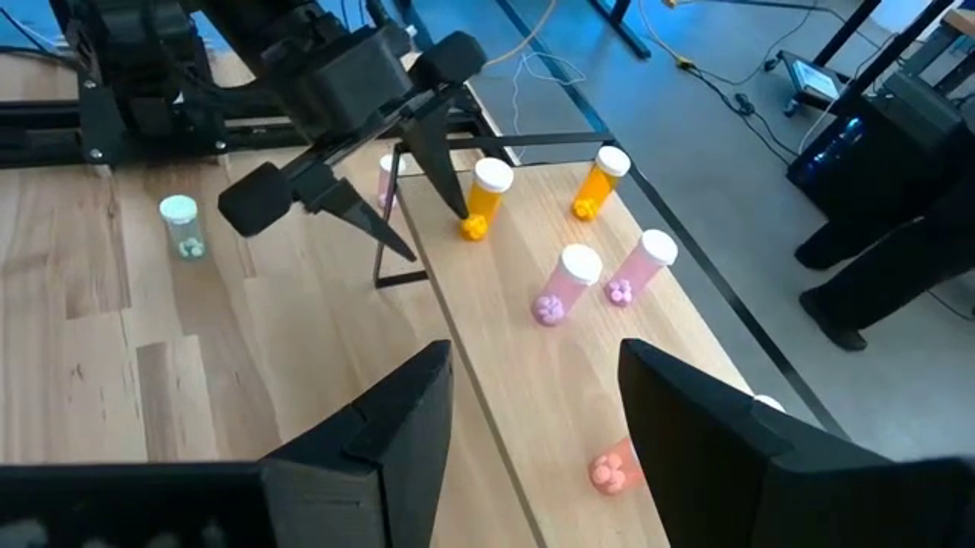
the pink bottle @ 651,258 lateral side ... right
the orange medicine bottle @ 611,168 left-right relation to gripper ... right
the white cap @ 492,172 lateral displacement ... left by 1.4 centimetres
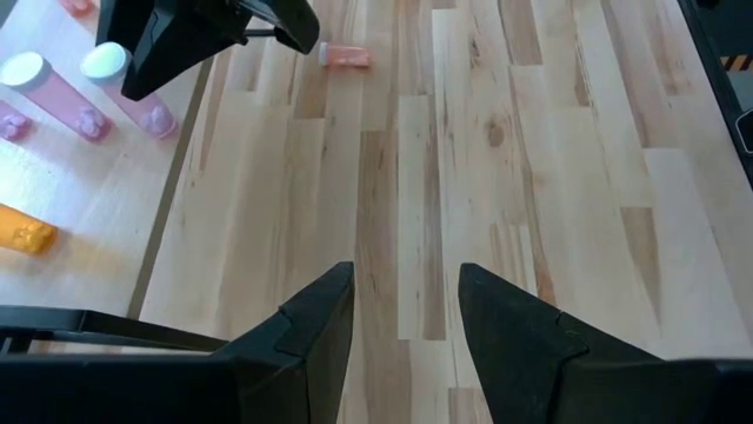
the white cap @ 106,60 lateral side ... left
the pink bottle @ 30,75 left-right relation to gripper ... left
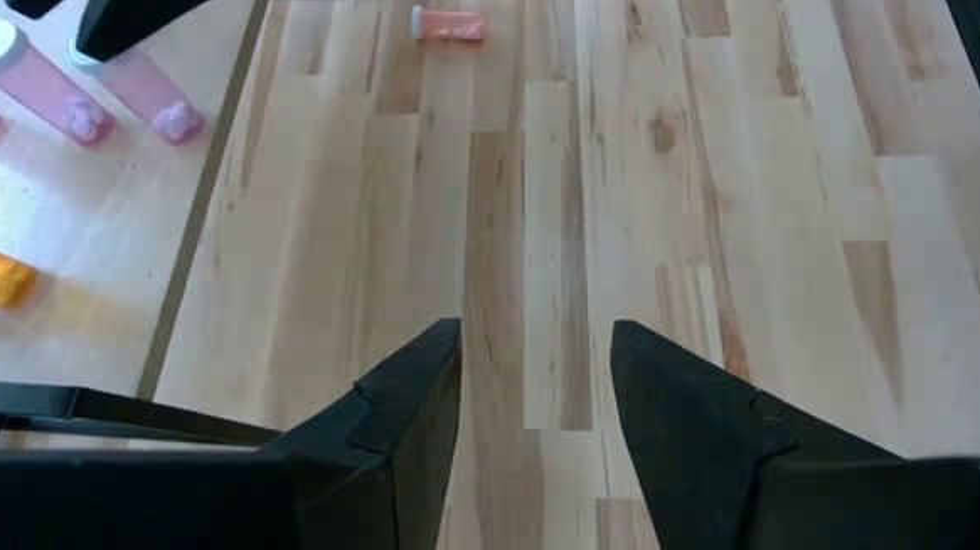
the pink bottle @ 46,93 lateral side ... left
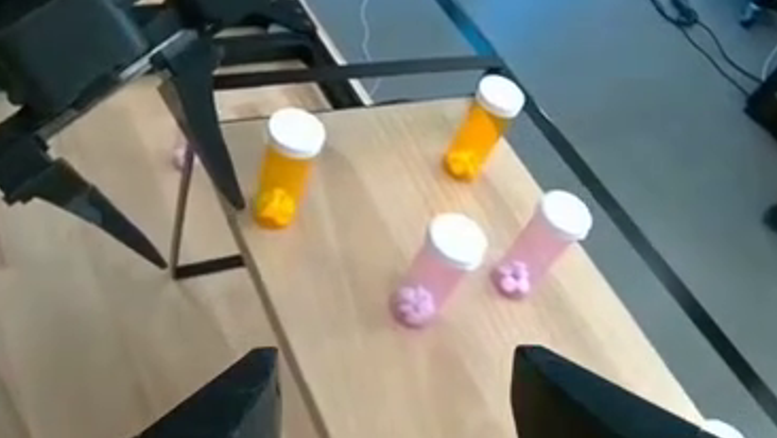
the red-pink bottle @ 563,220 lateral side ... right
